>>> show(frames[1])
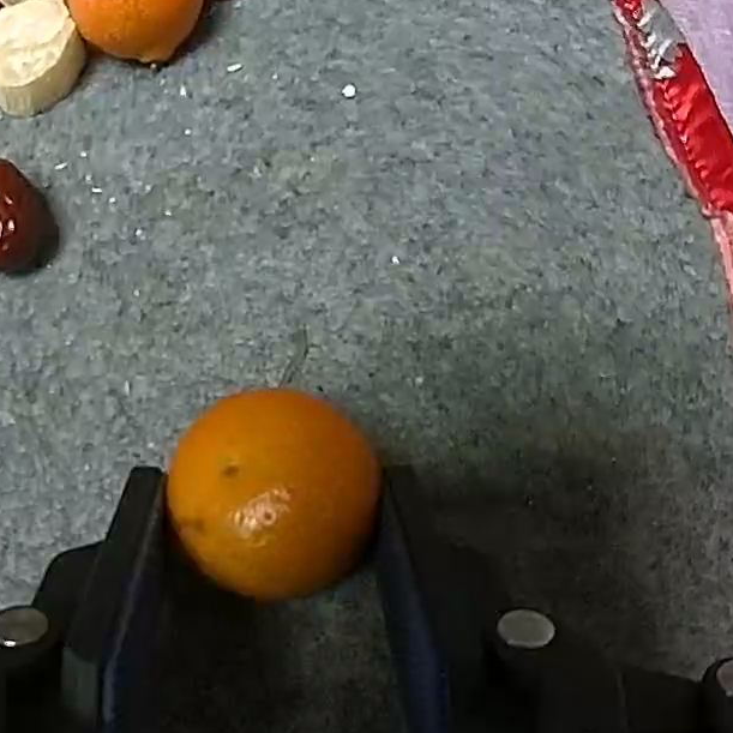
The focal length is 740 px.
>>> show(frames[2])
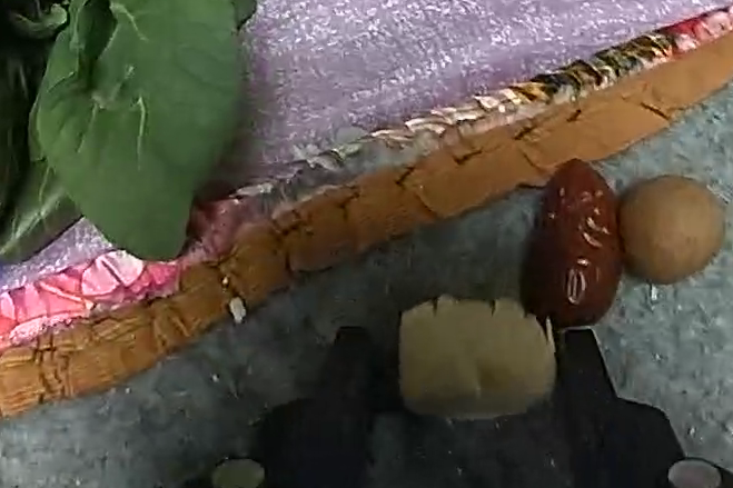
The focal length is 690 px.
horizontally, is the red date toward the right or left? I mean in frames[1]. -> left
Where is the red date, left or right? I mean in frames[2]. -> right
